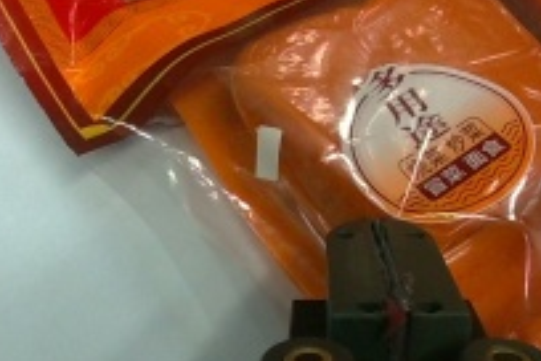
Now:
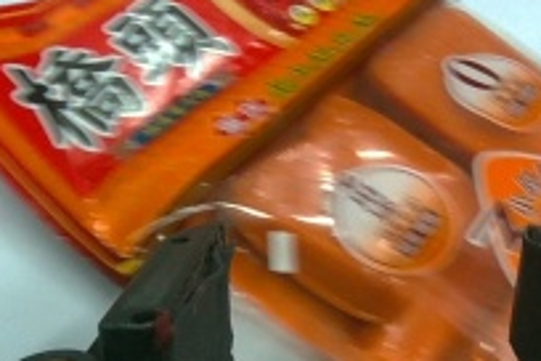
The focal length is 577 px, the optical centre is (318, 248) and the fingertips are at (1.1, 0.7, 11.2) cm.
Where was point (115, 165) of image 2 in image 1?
[119, 8]
